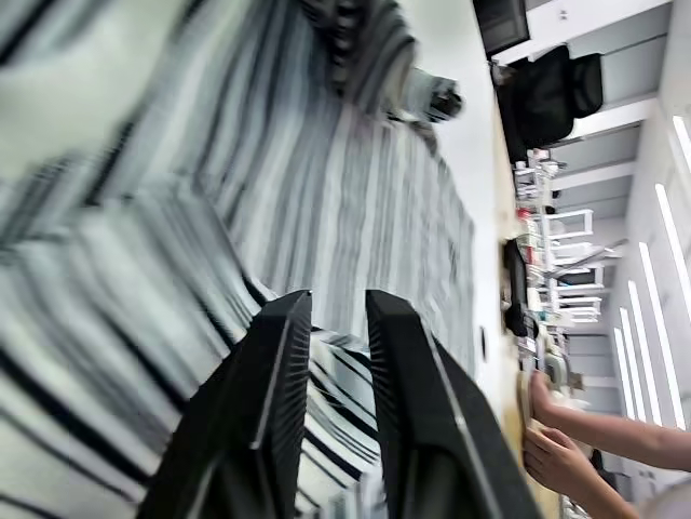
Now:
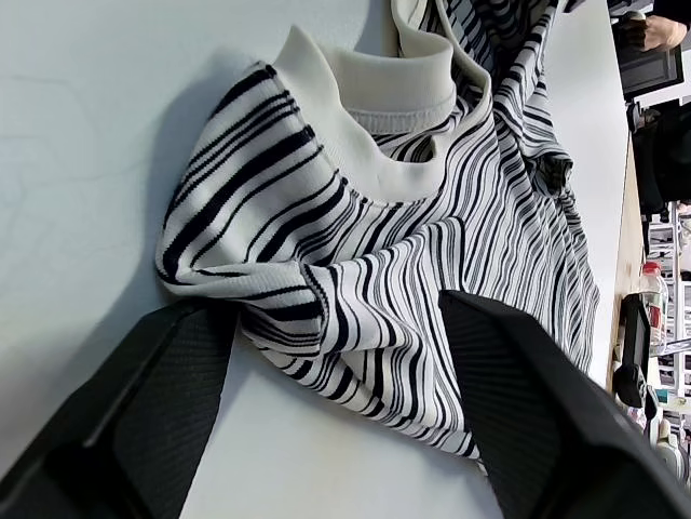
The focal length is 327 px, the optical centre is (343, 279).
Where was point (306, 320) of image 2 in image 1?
moved
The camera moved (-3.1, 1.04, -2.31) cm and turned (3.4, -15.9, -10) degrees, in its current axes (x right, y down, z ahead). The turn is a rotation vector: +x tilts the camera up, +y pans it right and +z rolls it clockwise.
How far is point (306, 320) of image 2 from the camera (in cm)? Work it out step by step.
Match in image 1: it moved, so can't triangulate
Depth by eye ≈ 8.2 cm
